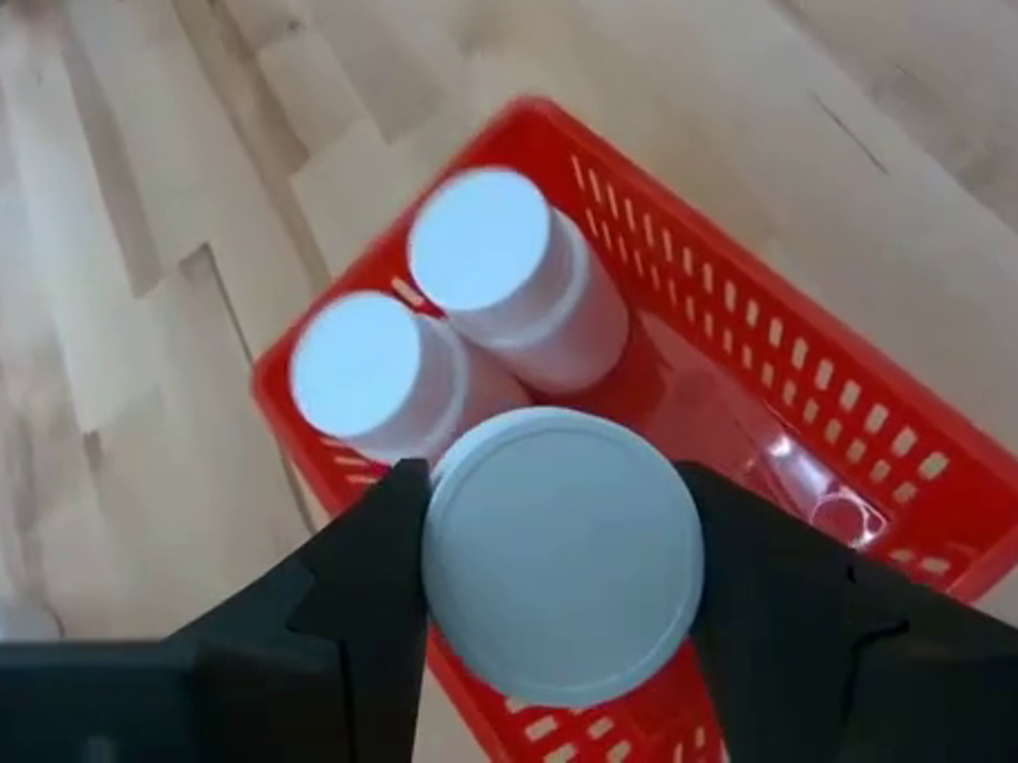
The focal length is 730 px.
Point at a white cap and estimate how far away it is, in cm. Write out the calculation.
Position in the image: (562, 547)
Endpoints: (562, 410), (562, 705)
Span in pixels = 705 - 410 = 295 px
Real span ≈ 3.5 cm
Depth = focal length * real span / span in pixels = 730 * 3.5 / 295 = 8.7 cm
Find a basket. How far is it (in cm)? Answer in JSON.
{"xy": [960, 497], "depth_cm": 14.2}
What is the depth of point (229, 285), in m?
0.294
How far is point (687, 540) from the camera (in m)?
0.087
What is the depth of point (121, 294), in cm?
31.8
